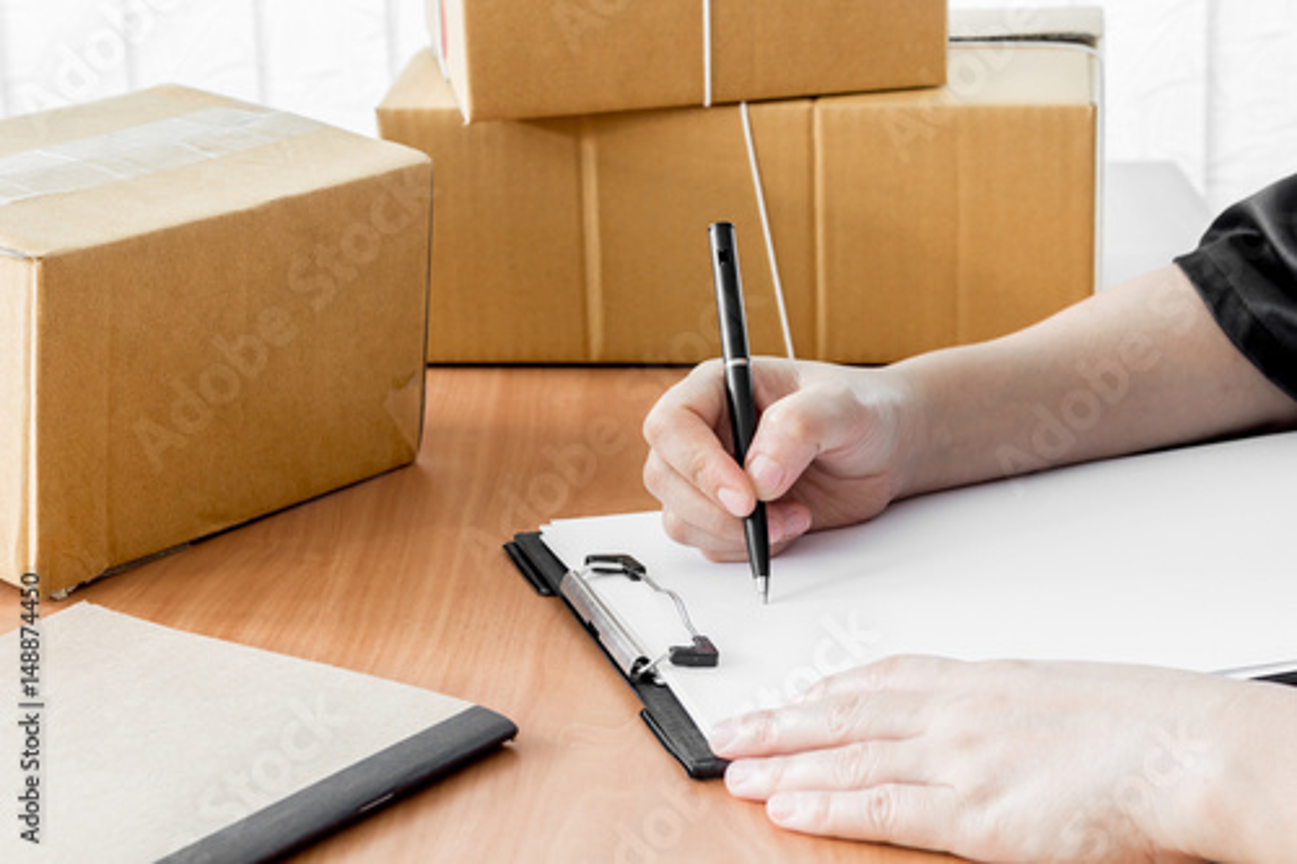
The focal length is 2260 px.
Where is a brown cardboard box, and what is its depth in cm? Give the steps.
Position in the image: (831, 193)
Endpoints: (437, 245), (1095, 188)
Apparent size = sqrt((1095 - 437)^2 + (245 - 188)^2) = 660 px
Actual size ≈ 31.7 cm
Distance = focal length * actual size / apparent size = 2260 * 31.7 / 660 = 108.5 cm
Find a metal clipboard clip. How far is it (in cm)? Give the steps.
Position in the image: (618, 631)
Endpoints: (569, 572), (714, 665)
Apparent size = sqrt((714 - 569)^2 + (665 - 572)^2) = 172 px
Actual size ≈ 6.1 cm
Distance = focal length * actual size / apparent size = 2260 * 6.1 / 172 = 80.2 cm
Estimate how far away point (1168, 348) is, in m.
0.97
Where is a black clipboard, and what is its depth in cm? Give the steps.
Position in the image: (647, 694)
Endpoints: (514, 538), (717, 777)
Apparent size = sqrt((717 - 514)^2 + (777 - 538)^2) = 314 px
Actual size ≈ 10.5 cm
Distance = focal length * actual size / apparent size = 2260 * 10.5 / 314 = 75.6 cm
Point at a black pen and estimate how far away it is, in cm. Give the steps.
Position in the image: (740, 387)
Endpoints: (719, 224), (763, 600)
Apparent size = sqrt((763 - 719)^2 + (600 - 224)^2) = 379 px
Actual size ≈ 14.7 cm
Distance = focal length * actual size / apparent size = 2260 * 14.7 / 379 = 87.7 cm
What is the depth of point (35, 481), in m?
0.84
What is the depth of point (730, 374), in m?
0.87
